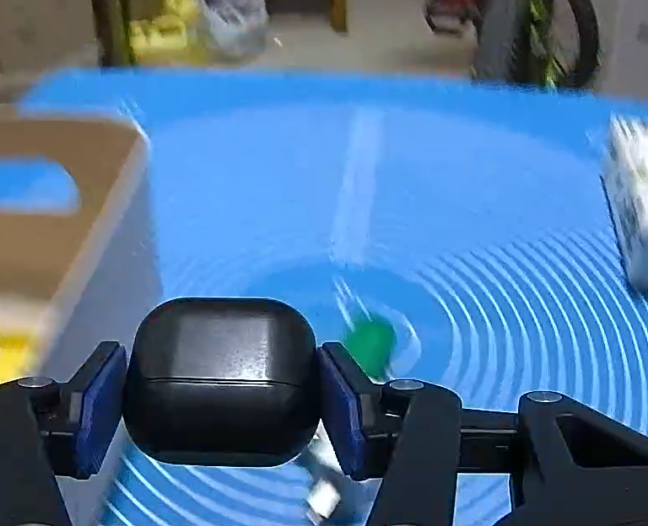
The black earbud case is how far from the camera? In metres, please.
0.116 metres
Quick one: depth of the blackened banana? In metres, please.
blackened banana not visible
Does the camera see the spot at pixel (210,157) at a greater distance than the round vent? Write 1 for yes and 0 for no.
not in frame
